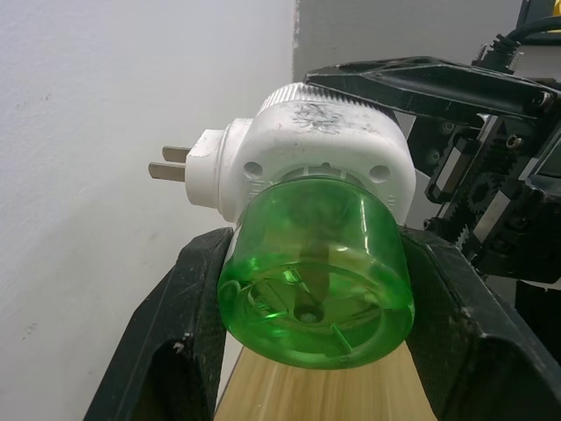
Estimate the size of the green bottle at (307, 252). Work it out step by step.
Real size ≈ 4.4 cm
Opposite edges: (295, 180), (327, 368)
Size in the image = sqrt((327 - 295)^2 + (368 - 180)^2) = 191 px
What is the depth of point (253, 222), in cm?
7.8
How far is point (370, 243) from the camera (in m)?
0.07
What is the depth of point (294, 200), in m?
0.08
